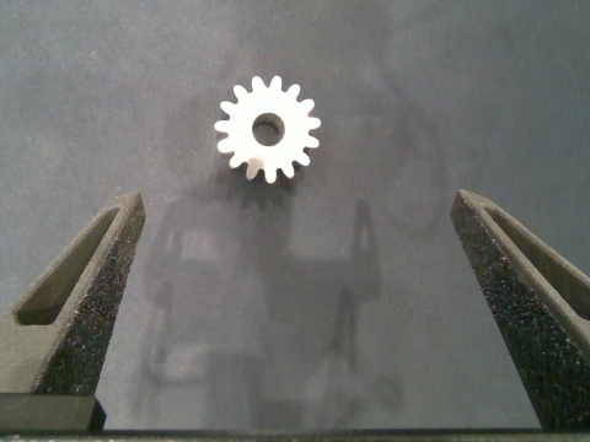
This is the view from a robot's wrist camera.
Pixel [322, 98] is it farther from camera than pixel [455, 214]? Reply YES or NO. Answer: YES
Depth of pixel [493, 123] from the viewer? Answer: about 23.8 cm
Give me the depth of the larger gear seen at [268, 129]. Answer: about 20.7 cm
